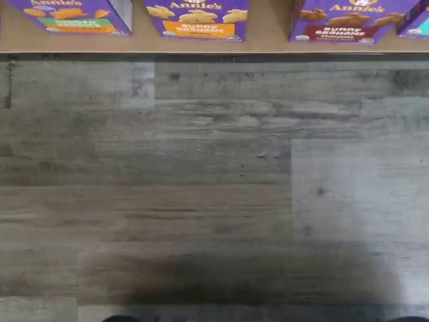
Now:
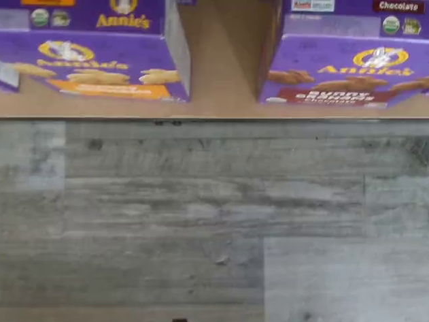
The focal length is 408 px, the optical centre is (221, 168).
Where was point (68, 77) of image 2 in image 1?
[179, 17]
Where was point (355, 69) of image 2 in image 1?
[351, 7]
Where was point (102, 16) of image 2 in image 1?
out of view
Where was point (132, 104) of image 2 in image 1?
[206, 43]
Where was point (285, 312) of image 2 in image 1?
[305, 189]
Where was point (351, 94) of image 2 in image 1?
[350, 30]
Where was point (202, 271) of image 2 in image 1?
[249, 162]
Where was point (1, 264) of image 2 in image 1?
[112, 157]
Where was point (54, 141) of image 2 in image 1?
[147, 74]
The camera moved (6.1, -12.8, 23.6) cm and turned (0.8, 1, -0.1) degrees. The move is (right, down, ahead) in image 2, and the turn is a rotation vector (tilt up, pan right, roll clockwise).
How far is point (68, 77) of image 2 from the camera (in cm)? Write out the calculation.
Match in image 1: (179, 17)
Lens distortion: small
With the camera's turn undone = (179, 17) rotated by (-0.8, -1, 0.1) degrees = (172, 23)
Shift in x = 172 - 68 = 104 px
Pixels from centre = 172 - 221 = -49 px
Depth = (focal length * move right - pixels from centre * move ahead) / shift = (408 * 6.1 - (-49) * 23.6) / 104 = (2488.8 - (-1156.4)) / 104 = 3645.2 / 104 = 35.0 cm
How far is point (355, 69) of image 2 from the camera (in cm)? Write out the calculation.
Match in image 1: (351, 7)
Lens distortion: small
With the camera's turn undone = (351, 7) rotated by (-0.8, -1, 0.1) degrees = (343, 15)
Shift in y = 15 - 69 = -54 px
Pixels from centre = 15 - 168 = -153 px
Depth = (focal length * move down - pixels from centre * move ahead) / shift = (408 * (-12.8) - (-153) * 23.6) / (-54) = (-5222.4 - (-3610.8)) / (-54) = -1611.6 / (-54) = 29.8 cm
